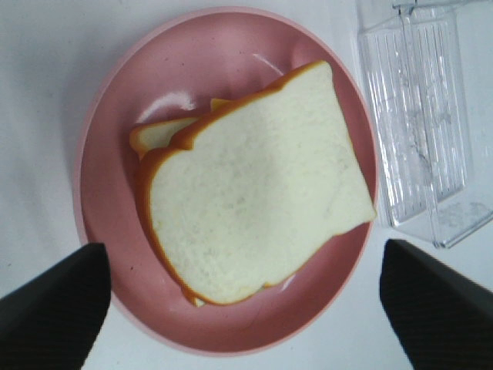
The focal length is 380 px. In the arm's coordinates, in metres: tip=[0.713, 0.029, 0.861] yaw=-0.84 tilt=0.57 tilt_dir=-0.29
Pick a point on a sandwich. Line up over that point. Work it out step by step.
Sandwich: pixel (254, 202)
Going straight down, the gripper lands at: (172, 223)
Error right in the picture ≈ 0.045 m
Error up in the picture ≈ 0.008 m
Picture right, in the arm's axes = (cos(yaw), sin(yaw)) = (cos(-0.84), sin(-0.84)) = (0.667, -0.745)
Picture up, in the arm's axes = (-sin(yaw), cos(yaw)) = (0.745, 0.667)
Move = error right × picture right + error up × picture up = 0.045 × (0.667, -0.745) + 0.008 × (0.745, 0.667) = (0.036, -0.028) m
New position = tip + move = (0.713, 0.029) + (0.036, -0.028) = (0.749, 0.001) m
Length of the move = √(0.036² + (-0.028)²) = 0.046 m
Lined up before the move (within 0.02 m)? 0.046 ≥ 0.02, so no
